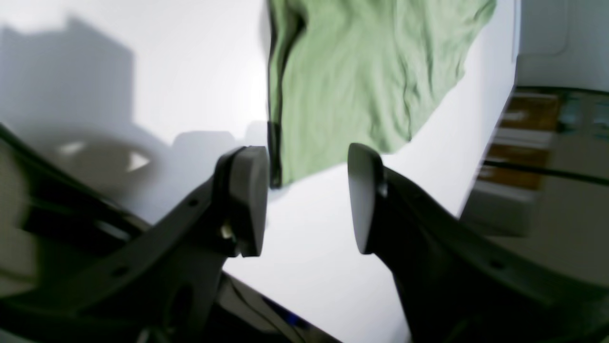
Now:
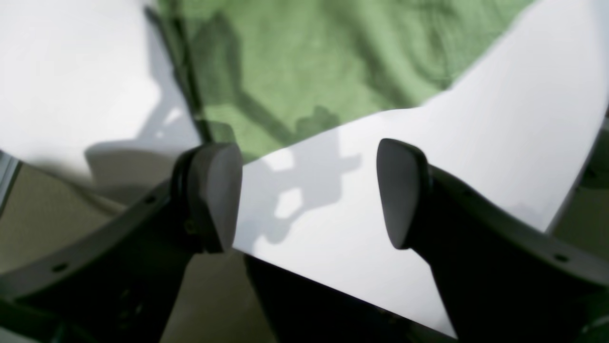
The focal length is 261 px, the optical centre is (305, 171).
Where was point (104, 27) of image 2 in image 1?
[151, 13]
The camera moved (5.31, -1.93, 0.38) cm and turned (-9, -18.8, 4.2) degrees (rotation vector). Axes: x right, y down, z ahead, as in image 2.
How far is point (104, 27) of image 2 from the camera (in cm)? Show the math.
Same point in image 1: (151, 13)
Lens distortion: small
Corrected for the turn = (151, 13) rotated by (9, 18.8, -4.2) degrees = (230, -13)
Shift in x = 230 − 104 = 126 px
Pixels from centre = 230 − 305 = -75 px
Depth = (focal length × move right − pixels from centre × move ahead) ÷ shift = (261 × 5.31 − (-75) × 0.38) ÷ 126 = (1385.91 − (-28.5)) ÷ 126 = 1414.41 ÷ 126 = 11.2 cm
